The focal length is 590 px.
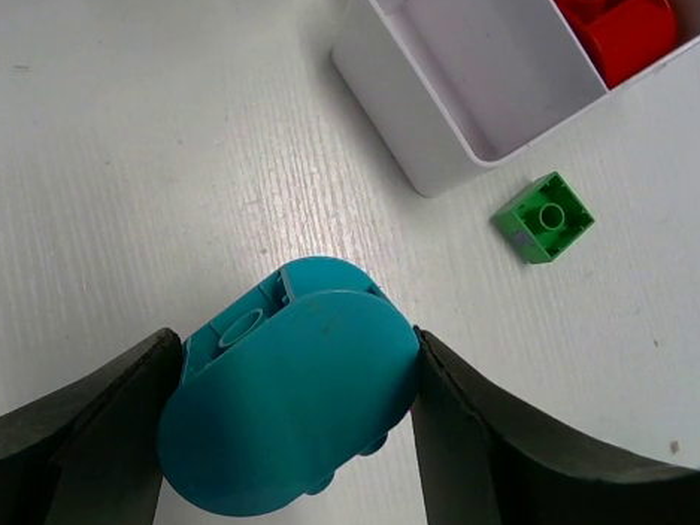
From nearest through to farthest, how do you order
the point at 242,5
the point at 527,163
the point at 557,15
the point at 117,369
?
the point at 117,369, the point at 557,15, the point at 242,5, the point at 527,163

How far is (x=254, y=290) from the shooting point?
0.15 metres

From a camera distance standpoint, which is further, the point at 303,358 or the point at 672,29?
the point at 672,29

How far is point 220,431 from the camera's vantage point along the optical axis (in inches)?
4.81

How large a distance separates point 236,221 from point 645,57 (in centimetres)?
18.0

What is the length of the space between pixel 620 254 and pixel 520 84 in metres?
0.12

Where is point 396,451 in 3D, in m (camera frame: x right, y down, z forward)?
(0.022, 0.092, 0.283)

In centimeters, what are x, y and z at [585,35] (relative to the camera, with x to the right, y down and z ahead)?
(8.5, -8.2, 21.7)

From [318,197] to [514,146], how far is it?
0.315 ft

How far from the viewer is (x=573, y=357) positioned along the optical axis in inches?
12.05

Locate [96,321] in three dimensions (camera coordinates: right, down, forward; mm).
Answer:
(-115, 27, 259)

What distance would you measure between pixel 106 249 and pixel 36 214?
0.04 m

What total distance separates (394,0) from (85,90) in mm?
151

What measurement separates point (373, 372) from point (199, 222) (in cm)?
16.9

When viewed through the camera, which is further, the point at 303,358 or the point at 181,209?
the point at 181,209

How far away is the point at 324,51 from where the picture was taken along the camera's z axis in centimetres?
29.3

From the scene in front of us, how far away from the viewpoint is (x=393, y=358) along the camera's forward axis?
128 millimetres

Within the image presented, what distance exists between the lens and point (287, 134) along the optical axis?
0.28 m

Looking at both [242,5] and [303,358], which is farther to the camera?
[242,5]

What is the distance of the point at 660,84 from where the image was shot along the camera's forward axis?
13.01 inches

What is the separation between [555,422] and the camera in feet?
0.30

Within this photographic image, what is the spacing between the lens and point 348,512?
275 mm

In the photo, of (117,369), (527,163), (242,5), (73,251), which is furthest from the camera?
(527,163)
